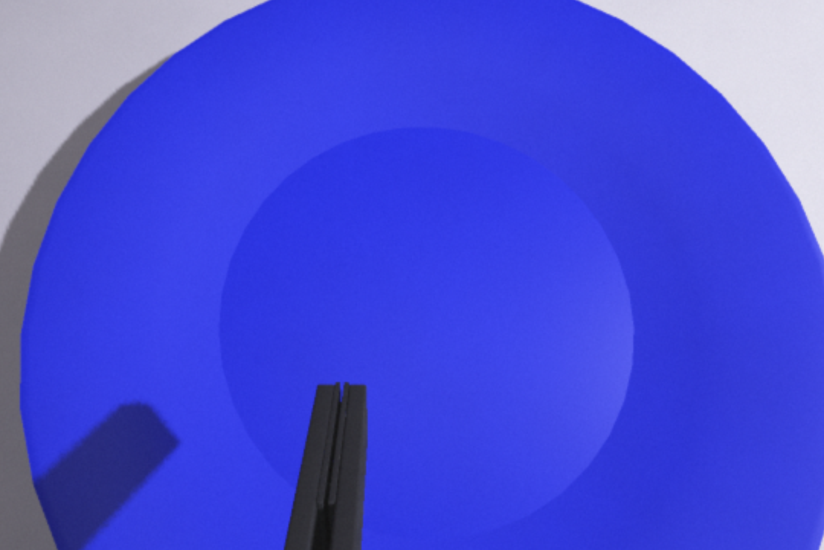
> State whether the plate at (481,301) appears left or right of the gripper.
right
> How far is the surface at (142,28) displaced sideways from the gripper fingers? In cm, please. Roughly is fine.
9 left
> How far ahead of the fingertips, along the approach axis, is the plate? In cm, please. Roughly is fine. Just the number.
7
> left or right to line up w/ the surface at (128,387)?
left
> Measure how far the surface at (0,387) is from the gripper's fingertips. In cm, please. Roughly is fine. Just the number.
13
> would 9.7 centimetres of forward travel leave the gripper short of the surface at (128,387)
(Y/N)
N
> how far till the fingertips are even with the surface at (142,28)
In cm, please. Roughly is fine. Just the number.
14
